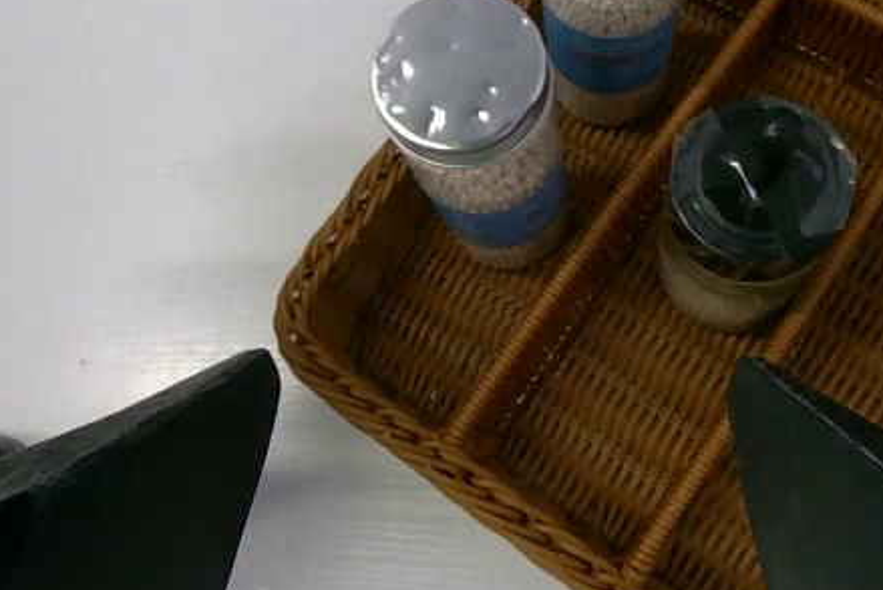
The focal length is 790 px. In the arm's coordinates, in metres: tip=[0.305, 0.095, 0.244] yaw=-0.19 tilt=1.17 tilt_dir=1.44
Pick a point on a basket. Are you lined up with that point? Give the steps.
Basket: pixel (471, 450)
Spot straight below the gripper: (599, 455)
Offset right in the picture ≈ -0.051 m
Offset up in the picture ≈ 0.000 m
Picture right, in the arm's axes = (cos(yaw), sin(yaw)) = (cos(-0.19), sin(-0.19)) = (0.982, -0.189)
Picture up, in the arm's axes = (-sin(yaw), cos(yaw)) = (0.189, 0.982)
Move = offset right × picture right + offset up × picture up = -0.051 × (0.982, -0.189) + 0.000 × (0.189, 0.982) = (-0.050, 0.010) m
Target = tip + move = (0.305, 0.095) + (-0.050, 0.010) = (0.255, 0.105) m
Distance to move = √((-0.050)² + 0.010²) = 0.051 m
Lined up (within 0.02 m)? 0.051 ≥ 0.02, so no
